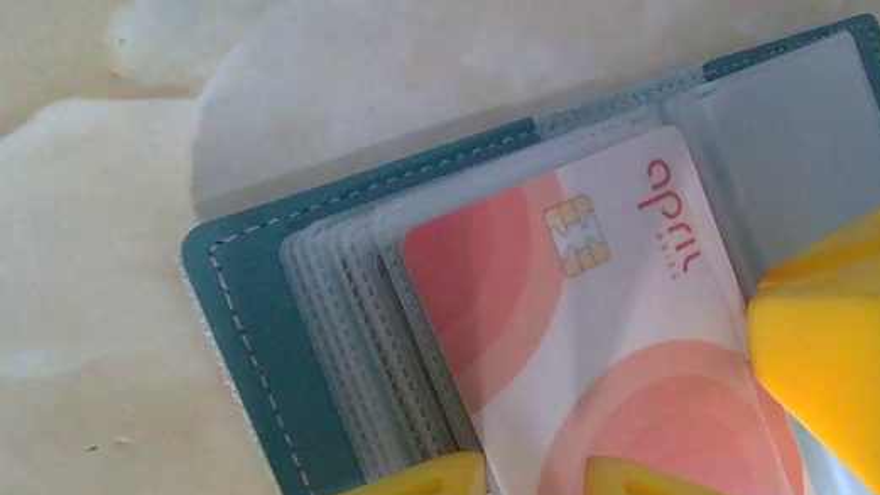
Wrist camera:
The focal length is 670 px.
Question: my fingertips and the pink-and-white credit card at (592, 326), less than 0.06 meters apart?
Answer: yes

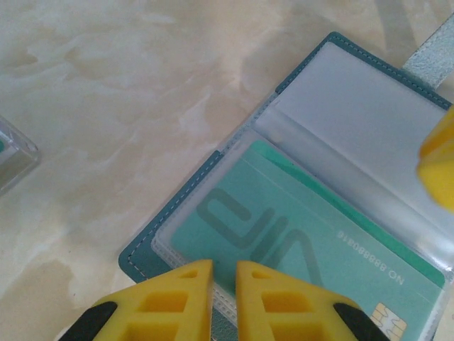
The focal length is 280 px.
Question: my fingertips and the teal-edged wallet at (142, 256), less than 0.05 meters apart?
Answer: yes

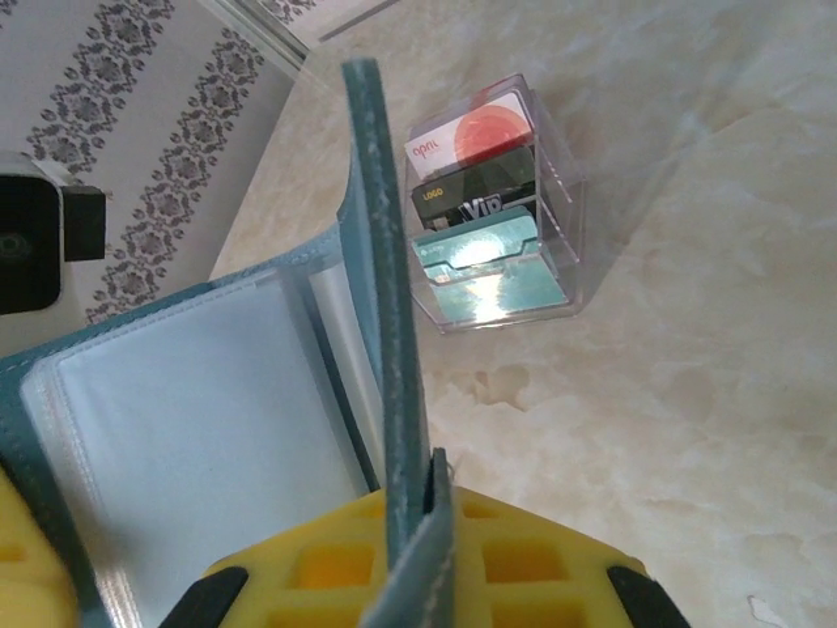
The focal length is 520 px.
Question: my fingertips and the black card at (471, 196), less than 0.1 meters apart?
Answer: no

